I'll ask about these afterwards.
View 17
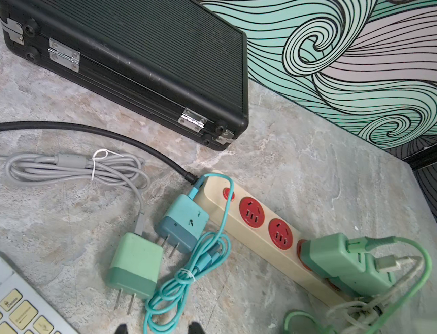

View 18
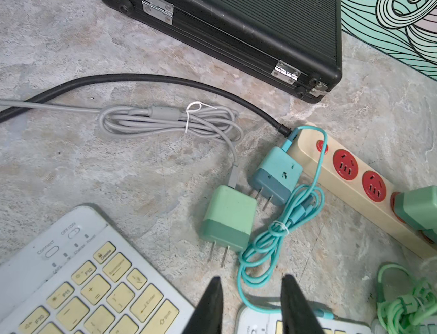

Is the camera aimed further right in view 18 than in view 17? no
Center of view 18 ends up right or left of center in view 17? left
